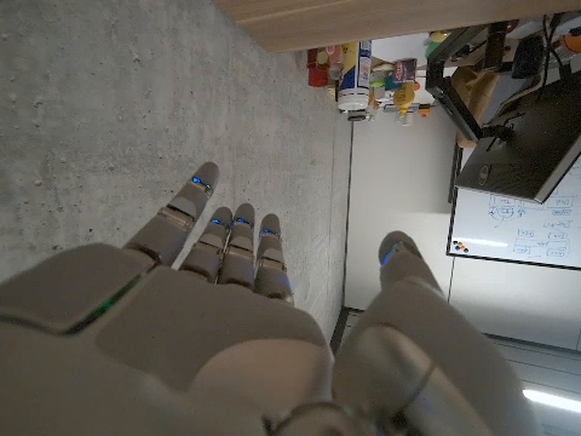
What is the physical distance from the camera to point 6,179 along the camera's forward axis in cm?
24.6

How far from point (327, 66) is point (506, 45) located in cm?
68.7

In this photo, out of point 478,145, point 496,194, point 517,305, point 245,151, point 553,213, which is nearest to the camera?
point 245,151

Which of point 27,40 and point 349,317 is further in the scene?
point 349,317

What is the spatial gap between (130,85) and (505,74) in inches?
60.92

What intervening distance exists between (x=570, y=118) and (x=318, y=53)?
0.701 meters

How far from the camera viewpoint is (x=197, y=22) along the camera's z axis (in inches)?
18.50

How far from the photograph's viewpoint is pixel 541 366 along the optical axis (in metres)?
1.879

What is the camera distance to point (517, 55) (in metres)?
0.962

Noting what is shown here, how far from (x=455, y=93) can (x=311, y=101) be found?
52.7 cm

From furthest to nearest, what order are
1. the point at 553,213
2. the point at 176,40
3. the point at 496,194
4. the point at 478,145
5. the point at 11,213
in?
the point at 553,213, the point at 478,145, the point at 496,194, the point at 176,40, the point at 11,213

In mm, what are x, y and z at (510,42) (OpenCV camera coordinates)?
(798, -586, 998)

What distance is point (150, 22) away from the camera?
0.381 metres

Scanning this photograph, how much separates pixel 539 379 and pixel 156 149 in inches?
99.75

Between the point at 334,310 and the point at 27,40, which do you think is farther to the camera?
the point at 334,310

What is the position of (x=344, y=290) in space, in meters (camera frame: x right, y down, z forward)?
(0.523, 0.650, 2.600)

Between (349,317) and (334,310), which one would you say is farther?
(349,317)

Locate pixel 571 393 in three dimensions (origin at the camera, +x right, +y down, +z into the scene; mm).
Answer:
(1752, 1008, 1670)

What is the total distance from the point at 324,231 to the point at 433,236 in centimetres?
118.3

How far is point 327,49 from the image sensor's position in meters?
0.866

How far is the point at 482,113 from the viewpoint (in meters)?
1.442

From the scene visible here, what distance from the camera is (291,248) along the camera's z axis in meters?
1.025

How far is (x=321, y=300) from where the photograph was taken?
1.658m
